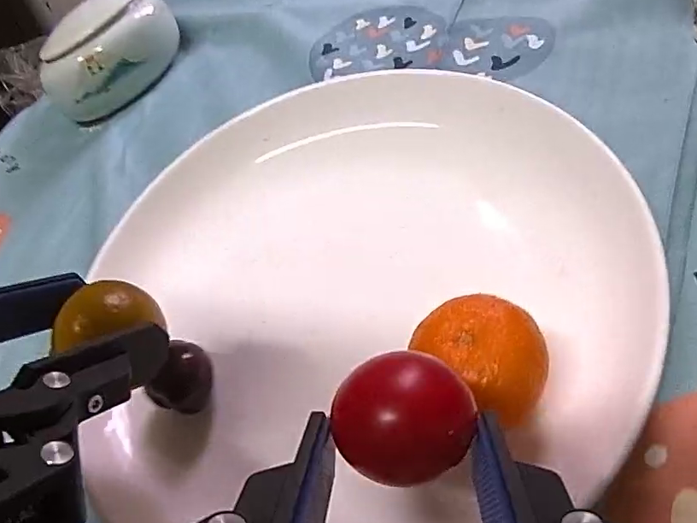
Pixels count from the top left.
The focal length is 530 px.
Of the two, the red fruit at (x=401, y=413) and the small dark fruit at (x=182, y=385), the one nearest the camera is the red fruit.
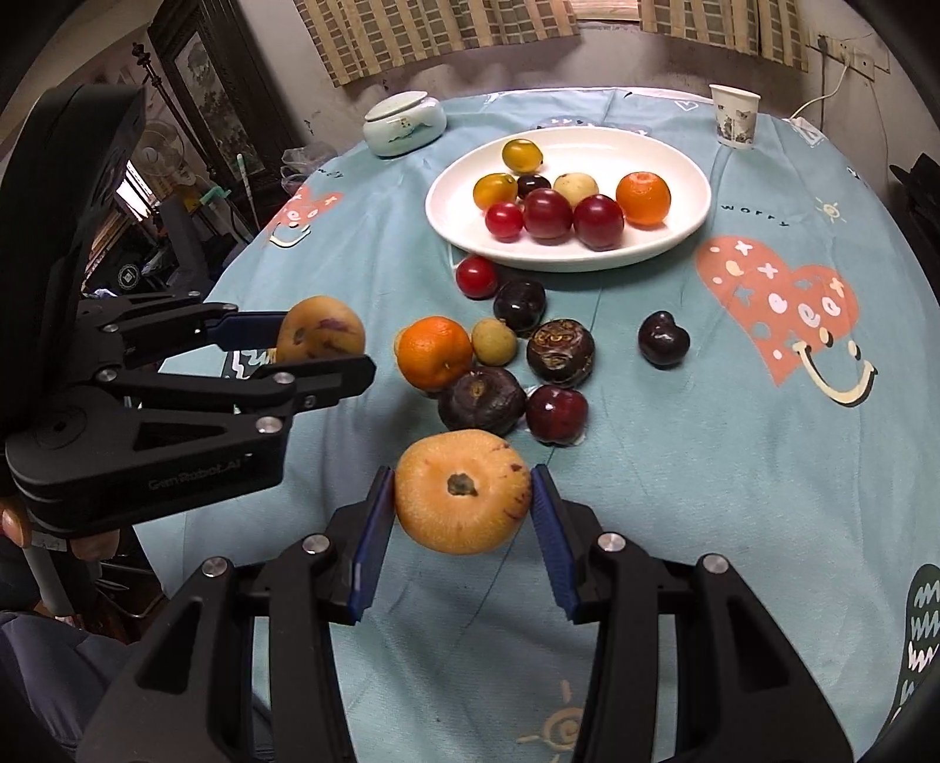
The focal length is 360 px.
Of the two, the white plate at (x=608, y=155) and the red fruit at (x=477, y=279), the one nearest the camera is the red fruit.
